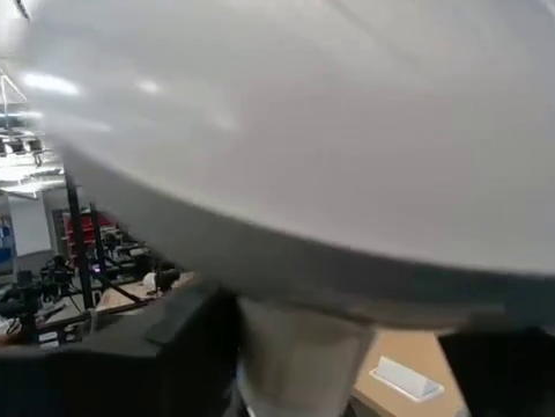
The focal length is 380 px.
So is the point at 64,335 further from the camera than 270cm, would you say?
No
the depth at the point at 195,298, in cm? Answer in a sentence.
The z-distance from the camera to the point at 195,298 is 7.5cm.
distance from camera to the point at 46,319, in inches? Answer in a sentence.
The z-distance from the camera to the point at 46,319 is 73.8in.
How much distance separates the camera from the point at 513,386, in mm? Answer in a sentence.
The point at 513,386 has a depth from the camera of 68mm.
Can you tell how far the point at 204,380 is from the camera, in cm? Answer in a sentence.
The point at 204,380 has a depth from the camera of 7.7cm.
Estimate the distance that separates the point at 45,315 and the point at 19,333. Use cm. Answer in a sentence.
Measured in 3D, the distance from the point at 45,315 to the point at 19,333 is 12.6cm.
